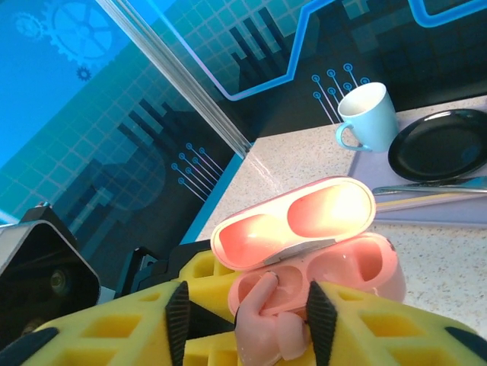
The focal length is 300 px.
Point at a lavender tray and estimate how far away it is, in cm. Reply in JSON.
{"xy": [369, 168], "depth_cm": 53.6}
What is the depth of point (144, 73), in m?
0.750
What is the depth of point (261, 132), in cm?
86.5
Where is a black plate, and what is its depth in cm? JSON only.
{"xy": [444, 145], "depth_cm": 45.7}
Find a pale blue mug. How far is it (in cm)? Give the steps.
Location: (376, 120)
Edges: (365, 150), (370, 83)
Size in the image = √((370 − 365)² + (150 − 83)²) = 67 px
Physical size ≈ 11.7 cm
Depth = focal length × physical size ÷ size in the image = 300 × 11.7 ÷ 67 = 52.4 cm
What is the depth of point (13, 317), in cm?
8.7
